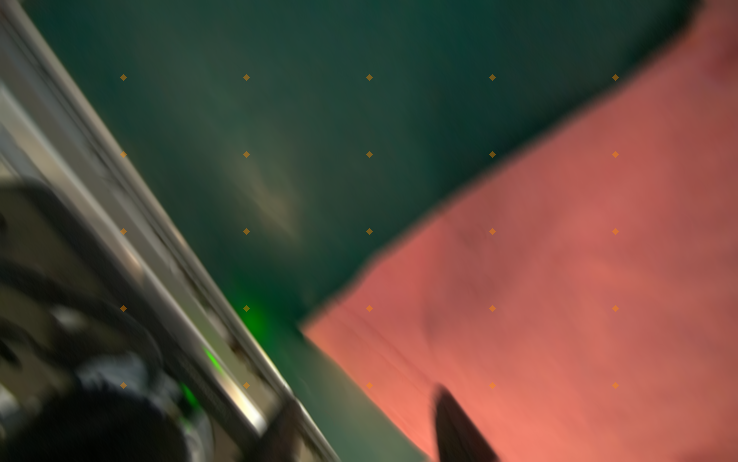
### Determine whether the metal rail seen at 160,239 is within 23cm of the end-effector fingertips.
Yes.

